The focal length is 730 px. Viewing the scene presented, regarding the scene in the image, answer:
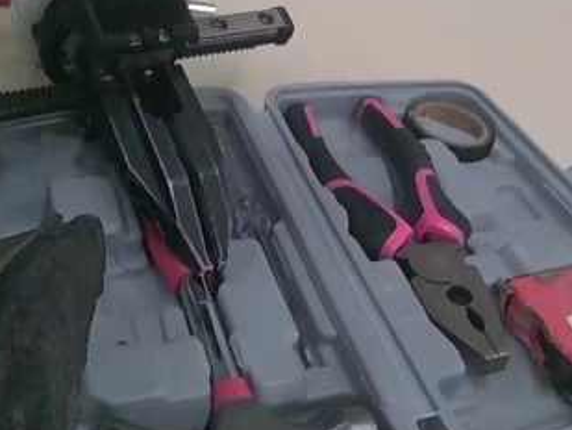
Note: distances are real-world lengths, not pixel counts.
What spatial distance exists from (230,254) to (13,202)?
0.077 m

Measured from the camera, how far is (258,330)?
0.227 meters

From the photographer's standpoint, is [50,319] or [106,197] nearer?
[50,319]

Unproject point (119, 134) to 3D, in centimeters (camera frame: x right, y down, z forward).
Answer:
(-5.5, -2.7, 24.2)

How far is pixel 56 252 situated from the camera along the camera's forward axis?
0.273 feet

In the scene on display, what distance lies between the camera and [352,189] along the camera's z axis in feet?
0.945

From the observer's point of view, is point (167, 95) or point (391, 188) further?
point (391, 188)

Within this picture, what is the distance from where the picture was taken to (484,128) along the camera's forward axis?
35.0 cm

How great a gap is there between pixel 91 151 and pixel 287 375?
12.0cm

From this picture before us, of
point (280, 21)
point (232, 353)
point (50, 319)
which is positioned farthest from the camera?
point (280, 21)

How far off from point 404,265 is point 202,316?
0.259 ft

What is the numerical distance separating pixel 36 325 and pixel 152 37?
177 millimetres

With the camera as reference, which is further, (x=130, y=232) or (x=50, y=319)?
(x=130, y=232)

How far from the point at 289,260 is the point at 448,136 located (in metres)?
0.132

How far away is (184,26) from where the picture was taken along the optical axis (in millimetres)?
243

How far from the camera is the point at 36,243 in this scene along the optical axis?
0.081 m

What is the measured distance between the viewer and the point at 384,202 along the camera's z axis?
0.293 m

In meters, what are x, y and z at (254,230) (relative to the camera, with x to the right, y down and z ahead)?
(-0.011, 0.005, 0.268)

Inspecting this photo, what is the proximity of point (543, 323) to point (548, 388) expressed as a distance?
23 mm

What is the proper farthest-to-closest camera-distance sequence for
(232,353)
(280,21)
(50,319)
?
(280,21), (232,353), (50,319)

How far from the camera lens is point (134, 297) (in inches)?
9.21

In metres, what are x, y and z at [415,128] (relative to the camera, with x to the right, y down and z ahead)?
(0.061, -0.041, 0.342)

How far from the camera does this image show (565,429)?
0.221 meters
